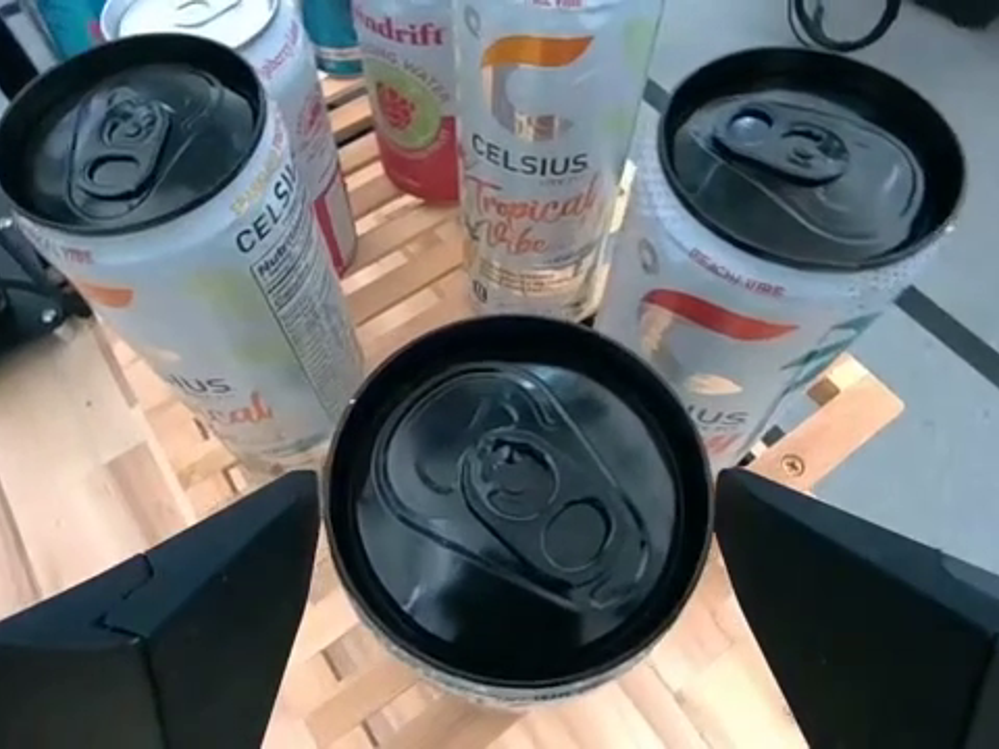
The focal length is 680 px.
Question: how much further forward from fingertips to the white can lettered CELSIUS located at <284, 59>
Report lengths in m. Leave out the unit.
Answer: 0.131

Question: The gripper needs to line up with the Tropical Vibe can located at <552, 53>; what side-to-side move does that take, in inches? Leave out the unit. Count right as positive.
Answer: +0.5

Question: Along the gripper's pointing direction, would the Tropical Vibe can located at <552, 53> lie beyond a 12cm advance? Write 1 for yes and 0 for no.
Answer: 0

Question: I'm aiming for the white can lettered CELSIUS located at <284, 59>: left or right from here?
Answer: left

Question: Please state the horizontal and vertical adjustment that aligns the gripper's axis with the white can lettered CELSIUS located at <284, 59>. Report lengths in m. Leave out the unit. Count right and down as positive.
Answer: -0.064, -0.075

